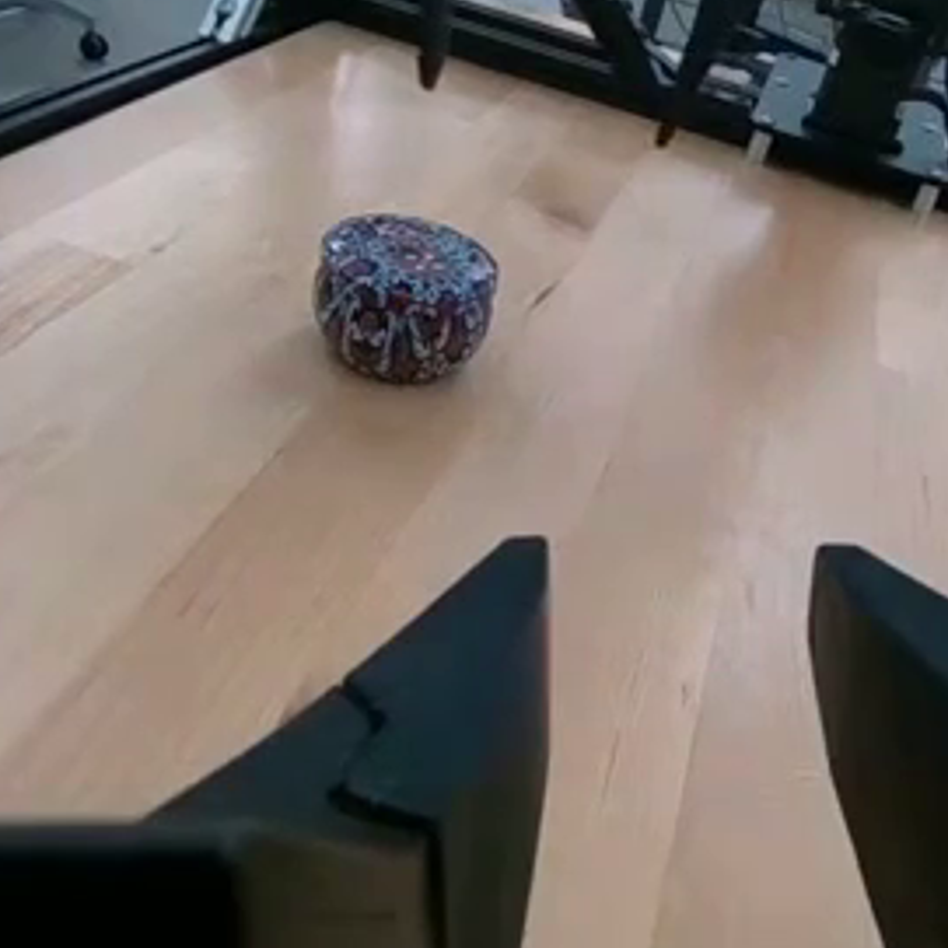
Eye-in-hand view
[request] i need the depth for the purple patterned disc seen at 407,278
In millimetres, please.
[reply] 372
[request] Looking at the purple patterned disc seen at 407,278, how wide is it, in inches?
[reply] 2.3
